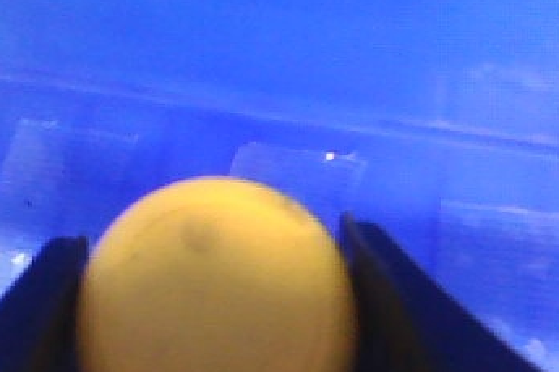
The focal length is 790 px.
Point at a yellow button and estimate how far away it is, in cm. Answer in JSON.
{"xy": [216, 304], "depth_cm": 9.5}
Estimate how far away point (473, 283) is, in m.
0.163
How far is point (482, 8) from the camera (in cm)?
12.4
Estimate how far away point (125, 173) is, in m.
0.179
